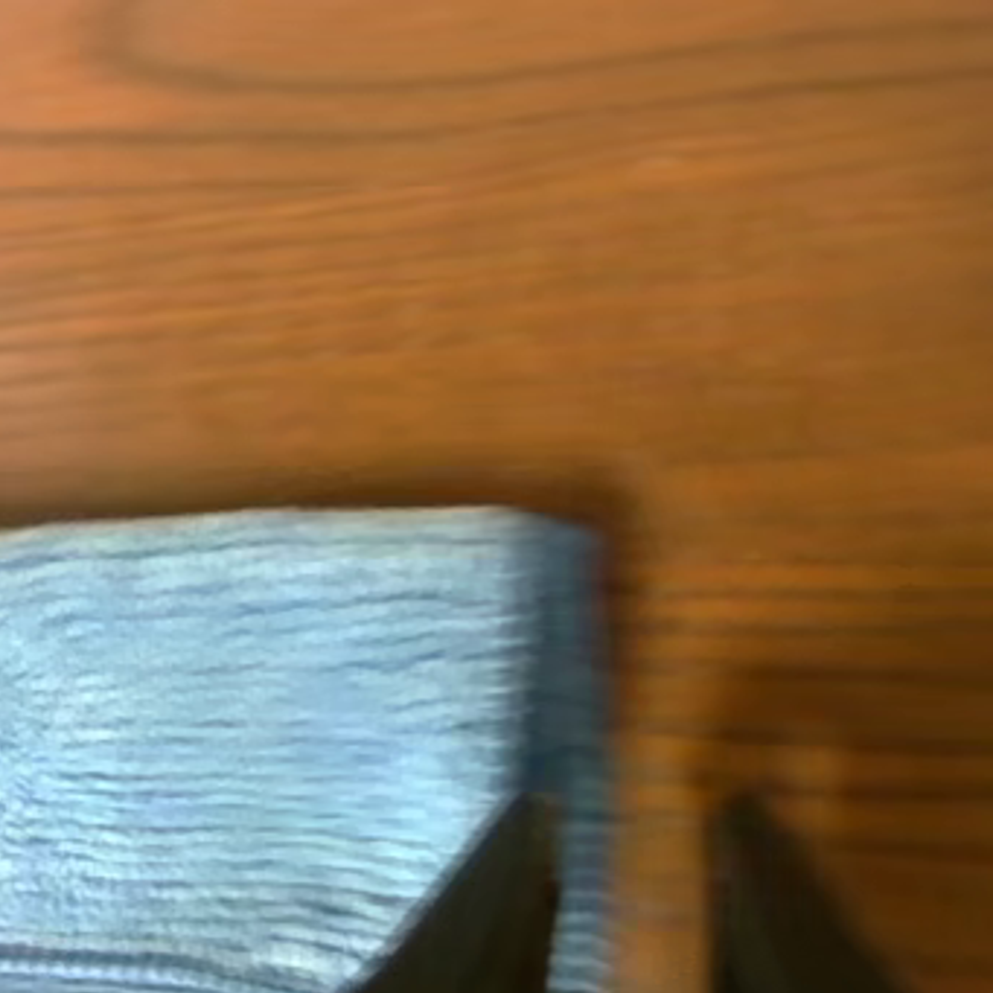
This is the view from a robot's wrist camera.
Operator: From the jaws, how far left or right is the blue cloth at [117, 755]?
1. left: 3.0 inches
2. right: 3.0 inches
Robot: 1
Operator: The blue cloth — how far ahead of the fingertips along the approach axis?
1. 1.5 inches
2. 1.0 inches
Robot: 1
